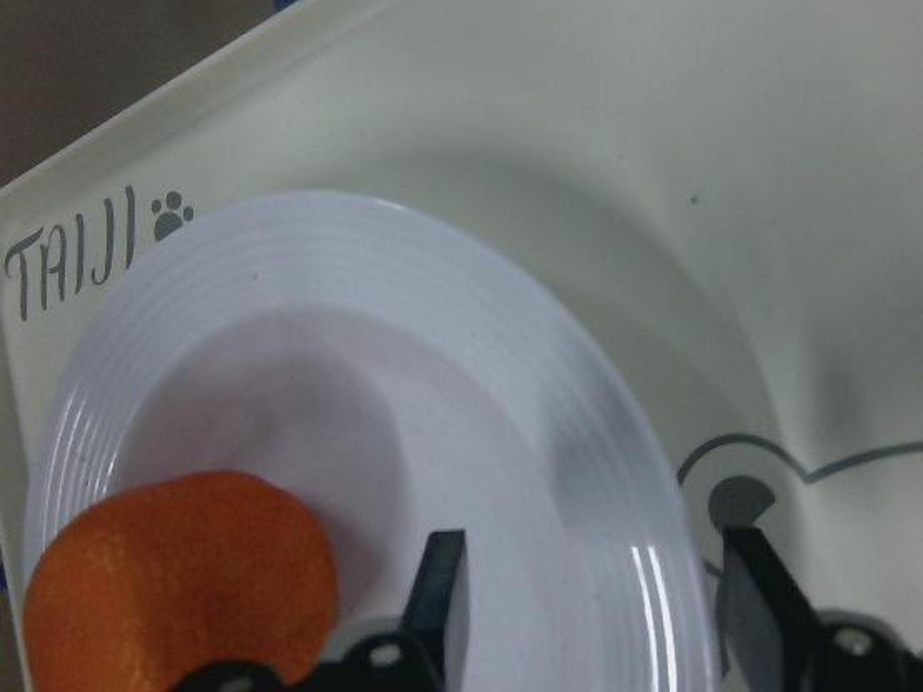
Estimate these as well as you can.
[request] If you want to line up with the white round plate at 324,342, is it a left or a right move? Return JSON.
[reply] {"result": "left"}
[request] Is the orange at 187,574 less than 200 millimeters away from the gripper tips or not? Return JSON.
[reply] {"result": true}
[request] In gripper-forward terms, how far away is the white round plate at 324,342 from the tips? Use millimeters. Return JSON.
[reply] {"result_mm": 64}
